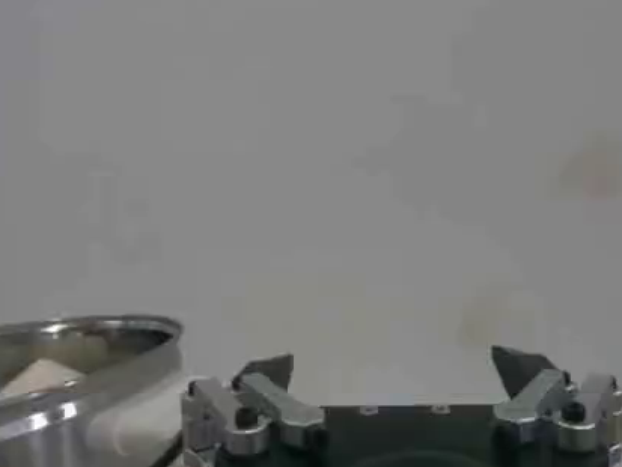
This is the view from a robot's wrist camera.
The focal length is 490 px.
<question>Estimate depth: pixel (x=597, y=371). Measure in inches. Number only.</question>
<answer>22.6</answer>
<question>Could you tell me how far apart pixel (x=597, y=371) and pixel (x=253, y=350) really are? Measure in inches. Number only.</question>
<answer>17.6</answer>
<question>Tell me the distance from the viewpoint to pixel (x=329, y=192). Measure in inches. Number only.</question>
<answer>25.1</answer>
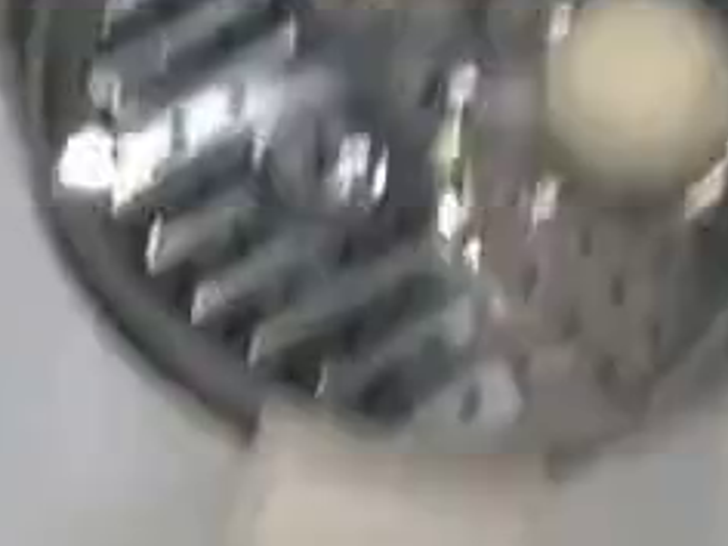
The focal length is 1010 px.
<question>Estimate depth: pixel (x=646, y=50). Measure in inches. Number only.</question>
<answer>14.1</answer>
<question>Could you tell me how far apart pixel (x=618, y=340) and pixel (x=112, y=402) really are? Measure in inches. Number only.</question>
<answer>9.7</answer>
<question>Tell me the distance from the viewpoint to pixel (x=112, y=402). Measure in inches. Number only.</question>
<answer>19.1</answer>
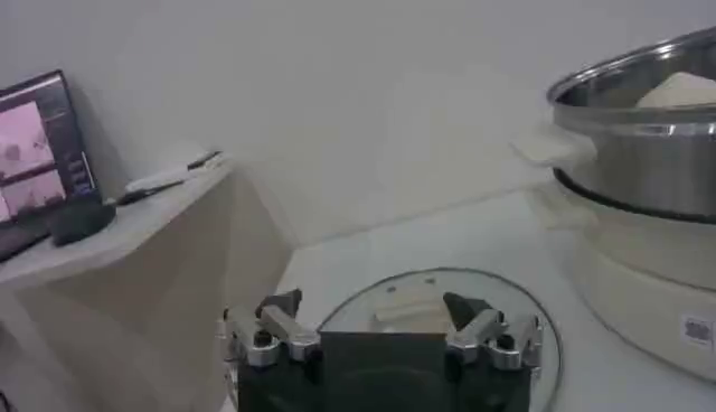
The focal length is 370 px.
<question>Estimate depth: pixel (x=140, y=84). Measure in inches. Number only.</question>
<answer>26.5</answer>
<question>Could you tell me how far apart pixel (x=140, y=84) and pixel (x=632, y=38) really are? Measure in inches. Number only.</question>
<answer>32.7</answer>
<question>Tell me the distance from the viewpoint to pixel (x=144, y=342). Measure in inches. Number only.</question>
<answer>35.9</answer>
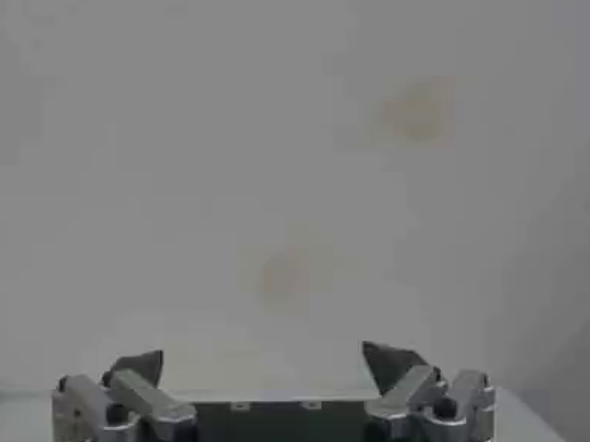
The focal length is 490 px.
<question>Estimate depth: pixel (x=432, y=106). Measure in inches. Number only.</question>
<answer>22.4</answer>
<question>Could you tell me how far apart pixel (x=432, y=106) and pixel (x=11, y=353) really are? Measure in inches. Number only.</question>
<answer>22.6</answer>
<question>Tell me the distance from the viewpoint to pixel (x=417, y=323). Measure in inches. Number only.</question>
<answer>23.8</answer>
